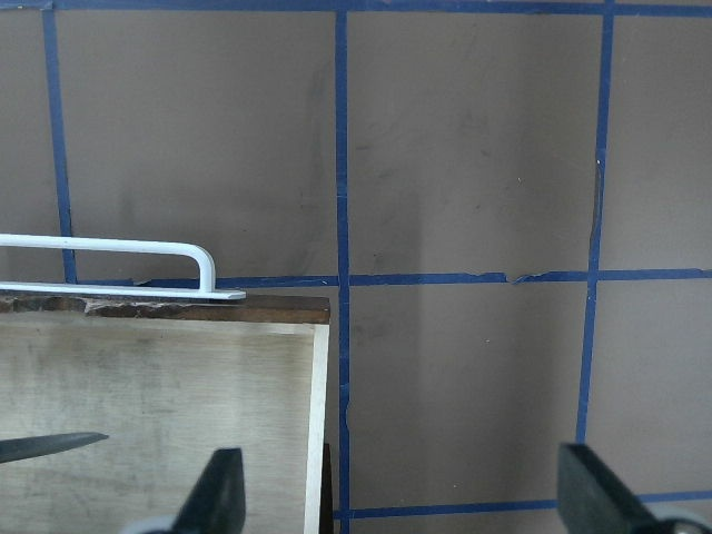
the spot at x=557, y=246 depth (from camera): 48 cm.
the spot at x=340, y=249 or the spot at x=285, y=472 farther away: The spot at x=340, y=249.
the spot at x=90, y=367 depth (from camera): 35 cm.
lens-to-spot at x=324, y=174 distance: 46 cm.
